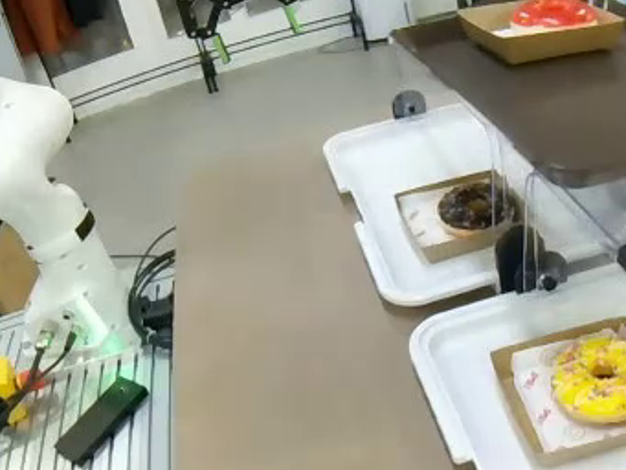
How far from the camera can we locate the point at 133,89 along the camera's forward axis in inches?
170.00

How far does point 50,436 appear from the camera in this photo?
90.0 centimetres

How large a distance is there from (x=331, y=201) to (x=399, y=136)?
17.7 cm

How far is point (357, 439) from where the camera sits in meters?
0.589

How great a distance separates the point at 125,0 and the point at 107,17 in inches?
6.35

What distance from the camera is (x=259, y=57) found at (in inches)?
170.19

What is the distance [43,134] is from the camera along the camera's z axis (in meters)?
0.912

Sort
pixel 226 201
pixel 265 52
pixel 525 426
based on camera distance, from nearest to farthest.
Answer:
pixel 525 426 < pixel 226 201 < pixel 265 52

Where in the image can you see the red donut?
(551, 11)

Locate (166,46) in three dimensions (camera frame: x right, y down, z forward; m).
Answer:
(-0.969, -1.245, 4.204)

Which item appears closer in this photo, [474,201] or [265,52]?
[474,201]

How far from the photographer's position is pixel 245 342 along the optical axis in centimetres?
74.2

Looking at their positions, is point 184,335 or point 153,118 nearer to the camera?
point 184,335

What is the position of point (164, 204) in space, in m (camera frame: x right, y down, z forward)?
(-0.668, -0.144, 2.944)

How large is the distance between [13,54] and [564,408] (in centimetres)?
400.1

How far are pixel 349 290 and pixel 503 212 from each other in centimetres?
20.8

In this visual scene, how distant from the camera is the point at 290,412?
2.093 feet

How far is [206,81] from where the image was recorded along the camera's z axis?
162.40 inches
